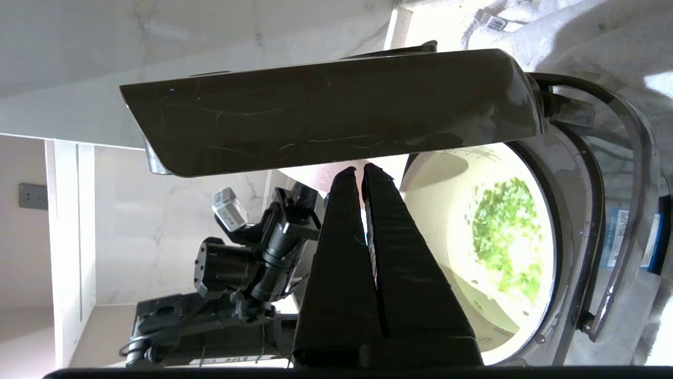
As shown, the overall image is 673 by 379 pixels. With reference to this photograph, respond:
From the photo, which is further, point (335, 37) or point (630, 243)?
point (335, 37)

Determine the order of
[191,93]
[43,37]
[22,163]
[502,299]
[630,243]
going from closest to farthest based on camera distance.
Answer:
[191,93] → [630,243] → [502,299] → [43,37] → [22,163]

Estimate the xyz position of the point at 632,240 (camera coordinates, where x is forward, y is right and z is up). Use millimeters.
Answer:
(235, 203, -35)

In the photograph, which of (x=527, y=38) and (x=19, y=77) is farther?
(x=19, y=77)

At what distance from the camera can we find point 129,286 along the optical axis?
1.46 m

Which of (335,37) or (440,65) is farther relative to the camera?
(335,37)

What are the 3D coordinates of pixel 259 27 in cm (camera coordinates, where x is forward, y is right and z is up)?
(69.3, -16.3, 33.1)

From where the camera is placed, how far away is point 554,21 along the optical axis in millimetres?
415

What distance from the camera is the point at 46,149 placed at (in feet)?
2.81

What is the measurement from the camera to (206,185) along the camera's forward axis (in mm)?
1363

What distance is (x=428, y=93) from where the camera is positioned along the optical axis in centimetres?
14.6

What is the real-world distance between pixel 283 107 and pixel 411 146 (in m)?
0.06

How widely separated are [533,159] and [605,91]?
0.238 ft

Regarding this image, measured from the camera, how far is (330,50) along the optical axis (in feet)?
2.48

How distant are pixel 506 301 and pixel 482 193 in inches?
5.18

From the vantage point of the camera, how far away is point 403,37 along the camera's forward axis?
30.33 inches

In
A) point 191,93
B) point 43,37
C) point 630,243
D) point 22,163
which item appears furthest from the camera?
point 22,163

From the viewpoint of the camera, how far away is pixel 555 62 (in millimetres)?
412

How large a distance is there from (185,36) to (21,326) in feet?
4.37

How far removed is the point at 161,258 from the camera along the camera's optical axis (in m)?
1.45

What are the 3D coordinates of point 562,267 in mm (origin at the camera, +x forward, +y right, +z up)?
(255, 167, -58)

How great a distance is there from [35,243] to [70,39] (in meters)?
1.01

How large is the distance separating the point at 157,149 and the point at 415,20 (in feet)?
2.42
